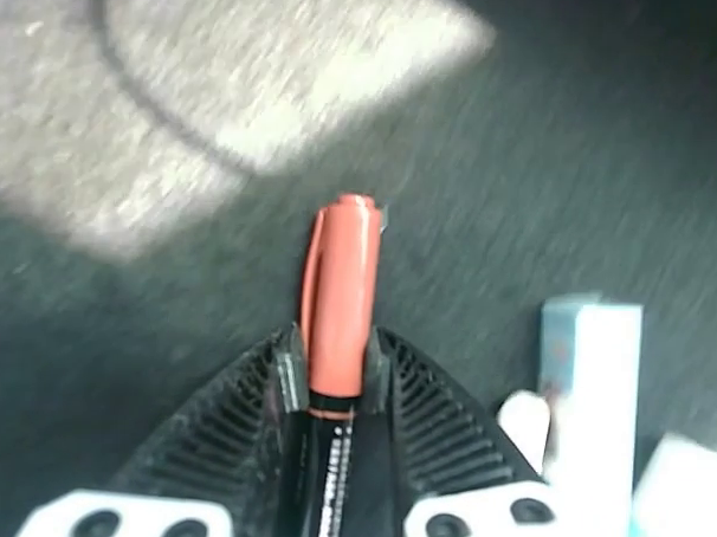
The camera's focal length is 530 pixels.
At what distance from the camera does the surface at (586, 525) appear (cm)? ~7.4 cm
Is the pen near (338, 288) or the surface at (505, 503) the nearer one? the surface at (505, 503)
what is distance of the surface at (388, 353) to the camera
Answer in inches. ~4.8 in
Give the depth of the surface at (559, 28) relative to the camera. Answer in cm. ~13.7 cm
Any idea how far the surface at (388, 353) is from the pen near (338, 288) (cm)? ~1.9 cm
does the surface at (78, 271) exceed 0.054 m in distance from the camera yes
